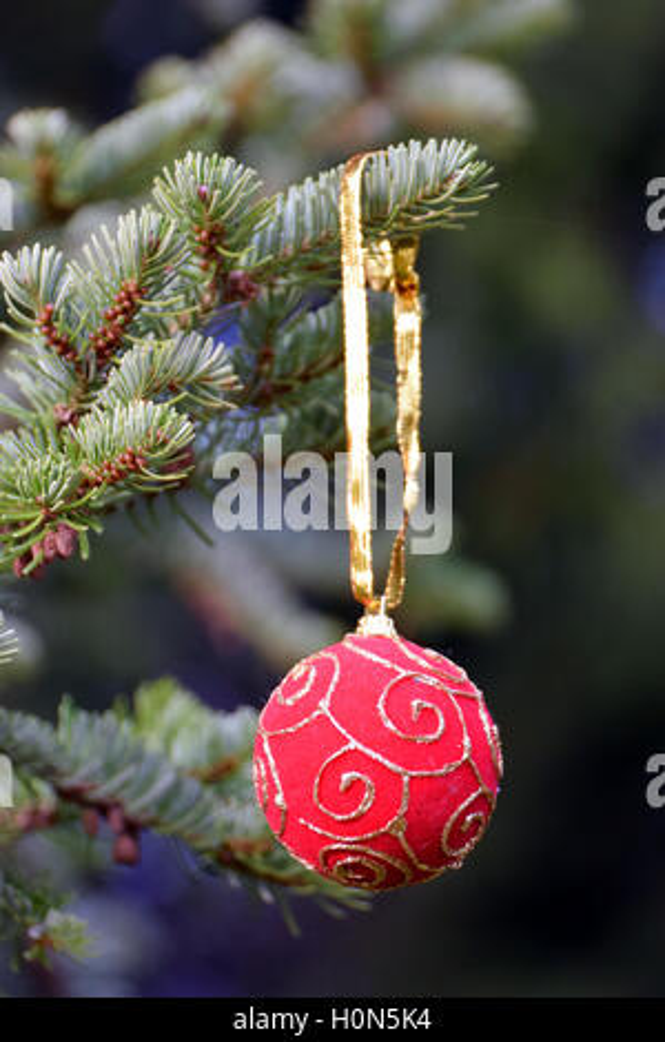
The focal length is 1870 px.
Where along the depth axis is the hanging ornament near (x=380, y=692), counting from the camera? Round it. Answer in a sentence.
The z-distance from the camera to the hanging ornament near (x=380, y=692) is 45 cm.
The fir branch near (x=386, y=205) is how far from the camera? Round it. Answer in a sentence.
The camera's distance to the fir branch near (x=386, y=205) comes out to 45 cm.
Report the depth value at the gold ribbon near (x=357, y=389). Round it. Answer in a sentence.
Seen from the camera, the gold ribbon near (x=357, y=389) lies at a depth of 45 cm.
Estimate how far from the lens pixel (x=80, y=473) is. Round it. Answer in a sentence.
Pixel (x=80, y=473) has a depth from the camera of 42 cm.
pixel (x=366, y=777) further than 90 cm from cam
no
From the camera, how far is pixel (x=437, y=679)? Round it. Answer in a sentence.
The camera is separated from pixel (x=437, y=679) by 46 cm.
